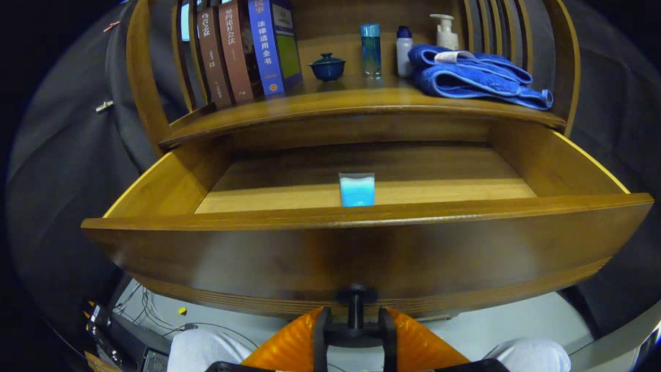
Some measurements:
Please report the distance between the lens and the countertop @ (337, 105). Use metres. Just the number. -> 0.241
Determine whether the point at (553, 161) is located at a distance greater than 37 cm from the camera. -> No
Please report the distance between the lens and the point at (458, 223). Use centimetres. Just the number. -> 9.3
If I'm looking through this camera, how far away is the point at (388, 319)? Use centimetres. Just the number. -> 10.4
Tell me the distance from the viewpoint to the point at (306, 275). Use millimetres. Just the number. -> 123
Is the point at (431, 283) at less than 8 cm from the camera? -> No
